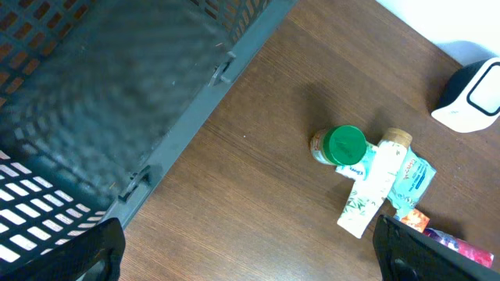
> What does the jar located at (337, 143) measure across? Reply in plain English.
6.1cm wide.
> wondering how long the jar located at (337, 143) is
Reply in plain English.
It measures roughly 9.5cm.
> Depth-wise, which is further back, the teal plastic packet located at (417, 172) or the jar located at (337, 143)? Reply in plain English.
the teal plastic packet
